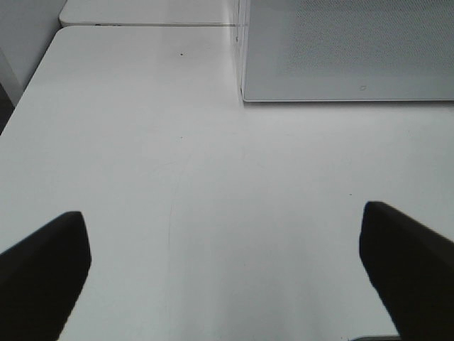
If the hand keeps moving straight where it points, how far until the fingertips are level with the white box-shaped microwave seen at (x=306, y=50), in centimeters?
Roughly 38.2 cm

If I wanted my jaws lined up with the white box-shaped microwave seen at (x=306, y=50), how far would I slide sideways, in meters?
Right 0.113 m

